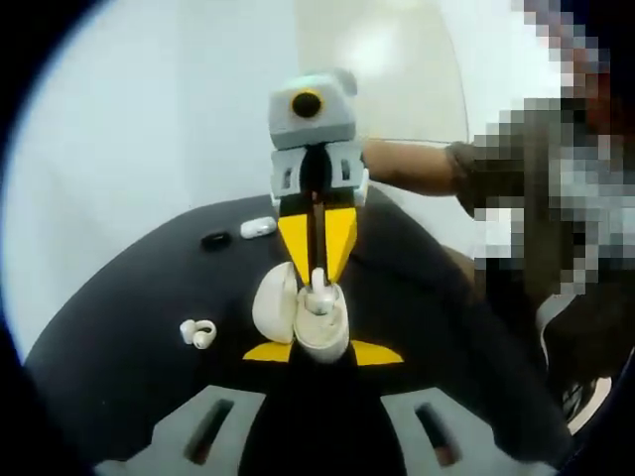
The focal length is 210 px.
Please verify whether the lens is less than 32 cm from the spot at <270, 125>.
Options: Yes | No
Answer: Yes
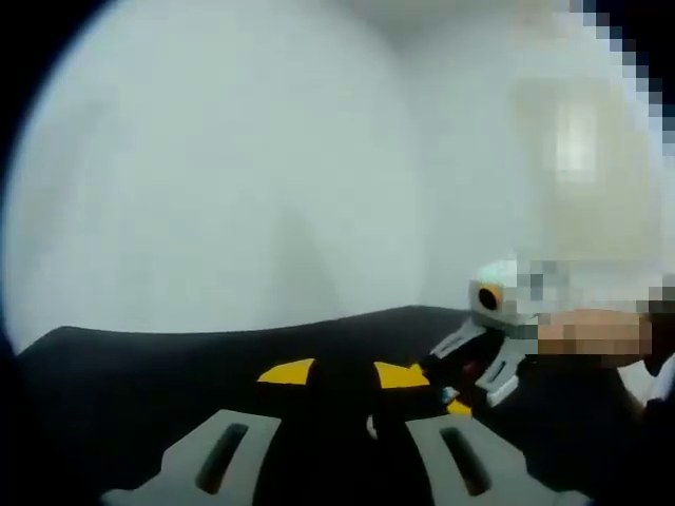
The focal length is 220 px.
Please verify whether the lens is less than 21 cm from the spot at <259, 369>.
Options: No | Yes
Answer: No
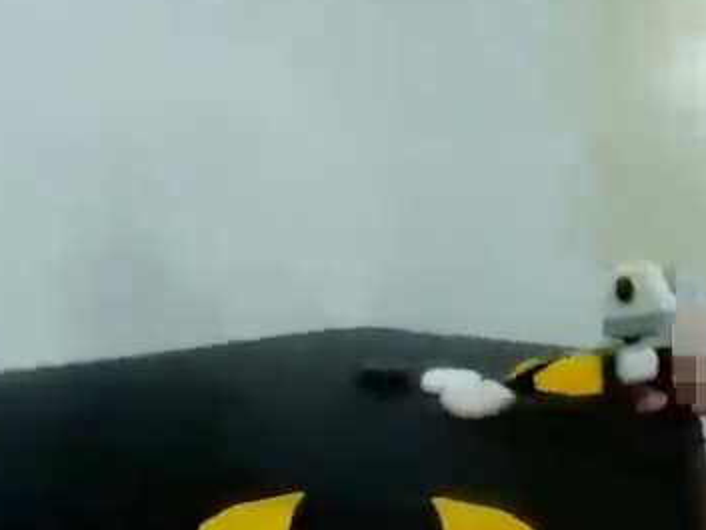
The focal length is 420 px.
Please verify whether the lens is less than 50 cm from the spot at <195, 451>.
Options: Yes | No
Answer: Yes
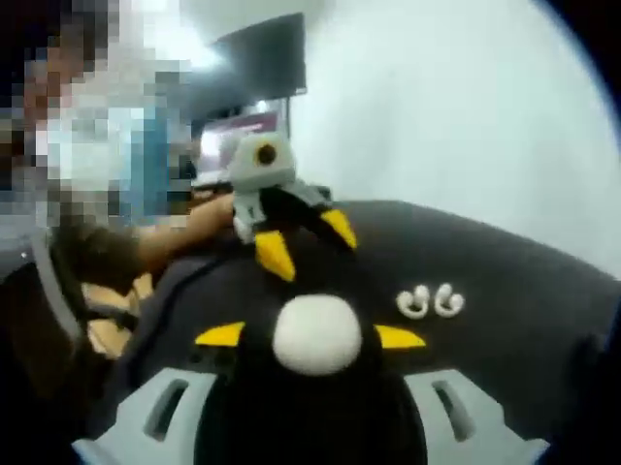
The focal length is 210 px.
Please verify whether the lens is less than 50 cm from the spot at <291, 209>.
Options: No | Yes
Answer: Yes
